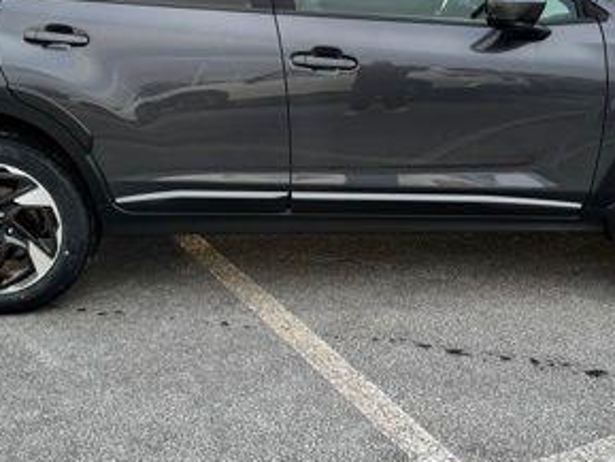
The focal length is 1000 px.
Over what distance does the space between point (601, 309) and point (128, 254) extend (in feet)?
7.03

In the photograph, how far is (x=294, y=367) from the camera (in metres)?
3.56

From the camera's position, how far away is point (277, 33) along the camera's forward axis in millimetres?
3699

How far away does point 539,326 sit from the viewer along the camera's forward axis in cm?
384

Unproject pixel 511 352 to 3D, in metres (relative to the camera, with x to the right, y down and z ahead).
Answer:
(0.74, 0.44, 3.64)

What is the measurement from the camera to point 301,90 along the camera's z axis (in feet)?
12.2

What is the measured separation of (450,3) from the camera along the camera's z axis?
12.4 ft

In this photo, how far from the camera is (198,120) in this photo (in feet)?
12.4

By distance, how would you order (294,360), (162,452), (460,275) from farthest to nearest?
(460,275) > (294,360) > (162,452)

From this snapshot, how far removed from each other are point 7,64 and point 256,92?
3.04 feet

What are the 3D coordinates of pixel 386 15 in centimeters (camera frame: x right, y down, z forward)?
(30, -81, 373)

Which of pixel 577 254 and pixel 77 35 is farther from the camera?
pixel 577 254

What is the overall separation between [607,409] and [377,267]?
1.48 meters

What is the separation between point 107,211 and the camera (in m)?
3.93

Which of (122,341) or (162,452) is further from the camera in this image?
(122,341)

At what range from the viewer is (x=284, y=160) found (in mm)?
3818

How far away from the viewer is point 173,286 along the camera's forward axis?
14.2 feet

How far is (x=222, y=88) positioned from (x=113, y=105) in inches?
16.1

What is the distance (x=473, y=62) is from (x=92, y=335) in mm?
1762

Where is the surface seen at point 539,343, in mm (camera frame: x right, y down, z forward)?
(855, 413, 3698)

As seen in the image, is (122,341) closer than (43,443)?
No

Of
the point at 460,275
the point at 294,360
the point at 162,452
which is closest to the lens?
the point at 162,452

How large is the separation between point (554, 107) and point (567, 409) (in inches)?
45.4
